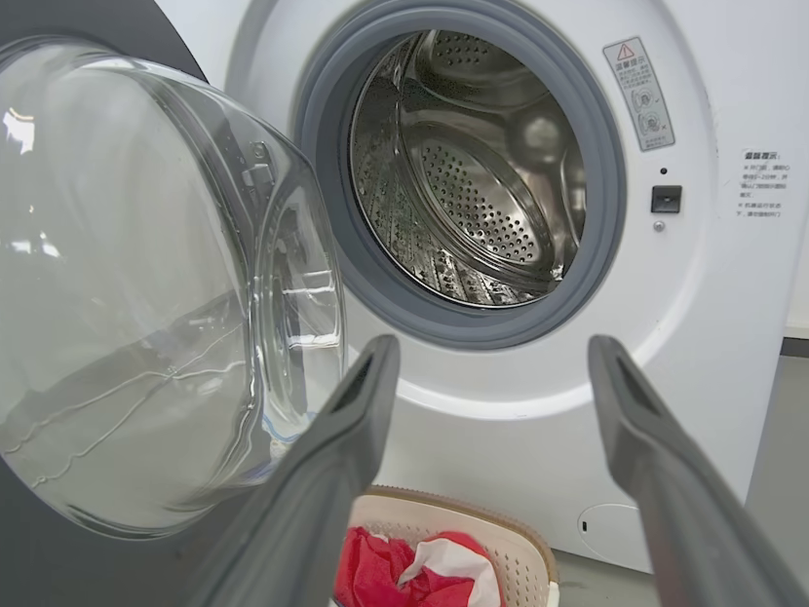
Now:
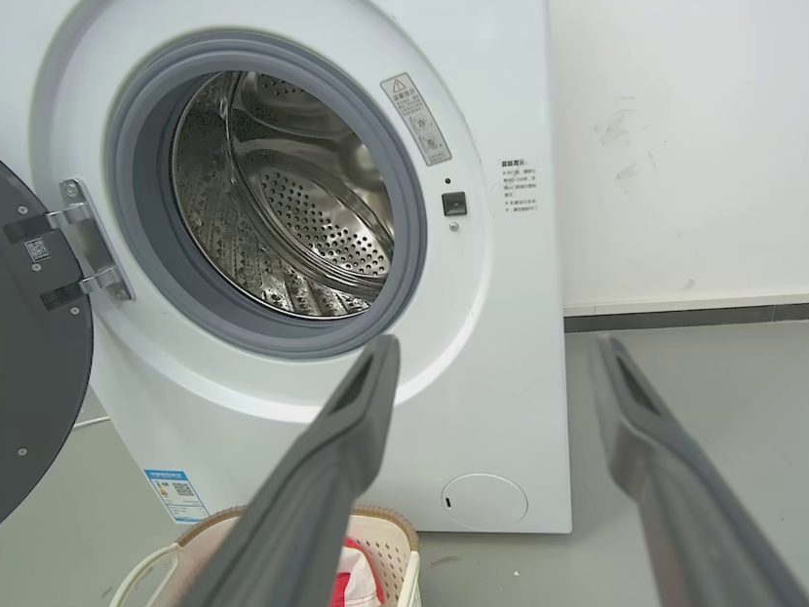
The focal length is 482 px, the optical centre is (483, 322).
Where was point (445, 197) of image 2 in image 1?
[657, 190]
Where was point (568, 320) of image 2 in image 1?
hidden
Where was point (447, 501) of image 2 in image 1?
[584, 524]
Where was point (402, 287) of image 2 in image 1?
[583, 285]
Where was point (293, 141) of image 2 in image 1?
[462, 114]
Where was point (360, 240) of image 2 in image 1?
[512, 223]
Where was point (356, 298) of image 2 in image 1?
[500, 284]
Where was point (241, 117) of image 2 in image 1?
[411, 86]
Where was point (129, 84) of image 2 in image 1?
[326, 41]
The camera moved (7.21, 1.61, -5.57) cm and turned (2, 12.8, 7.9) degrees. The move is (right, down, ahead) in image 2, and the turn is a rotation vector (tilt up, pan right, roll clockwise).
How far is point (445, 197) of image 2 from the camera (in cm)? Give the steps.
In image 1: (657, 190)
Lens distortion: small
With the camera's turn undone = (657, 190) rotated by (-2, -12.8, -7.9) degrees = (525, 200)
Parallax in x = 525 - 445 = 80 px
Pixels from centre = 525 - 483 = 42 px
Depth = (focal length × move right - pixels from centre × move ahead) / parallax = (482 × 7.21 - 42 × (-5.57)) / 80 = (3475.22 - (-233.94)) / 80 = 3709.16 / 80 = 46.4 cm
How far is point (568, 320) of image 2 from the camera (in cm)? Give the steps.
In image 1: hidden, so can't triangulate
Depth by eye ≈ 117.4 cm
